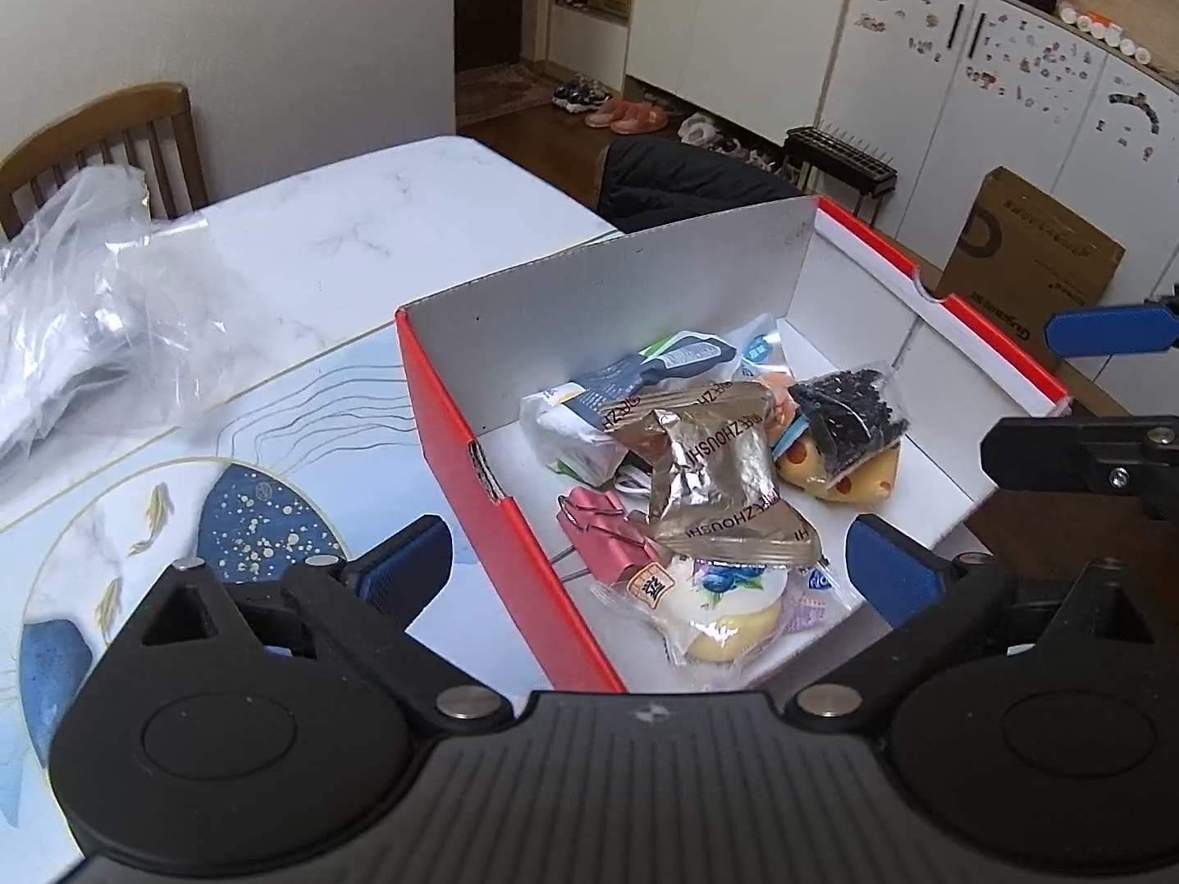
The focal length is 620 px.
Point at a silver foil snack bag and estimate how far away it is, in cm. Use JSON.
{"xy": [718, 506], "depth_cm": 25.8}
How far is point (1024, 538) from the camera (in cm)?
123.4
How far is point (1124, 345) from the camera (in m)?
0.17
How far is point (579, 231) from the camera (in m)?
0.52
